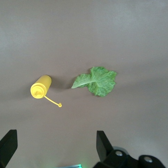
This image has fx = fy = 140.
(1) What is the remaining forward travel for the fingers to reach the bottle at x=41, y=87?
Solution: ~22.4 centimeters
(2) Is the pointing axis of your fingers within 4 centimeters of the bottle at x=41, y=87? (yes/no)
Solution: No
